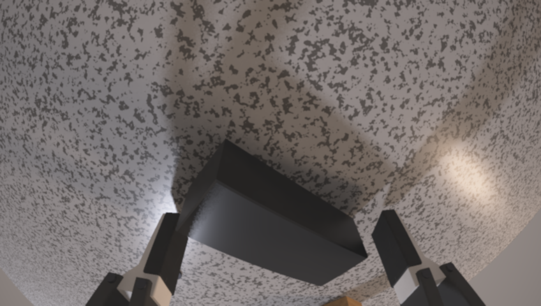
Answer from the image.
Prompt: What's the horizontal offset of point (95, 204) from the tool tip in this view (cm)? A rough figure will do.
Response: left: 12

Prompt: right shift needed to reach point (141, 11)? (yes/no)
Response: no

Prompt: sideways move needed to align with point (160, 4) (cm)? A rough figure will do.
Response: left: 5

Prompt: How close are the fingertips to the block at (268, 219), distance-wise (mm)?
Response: 36

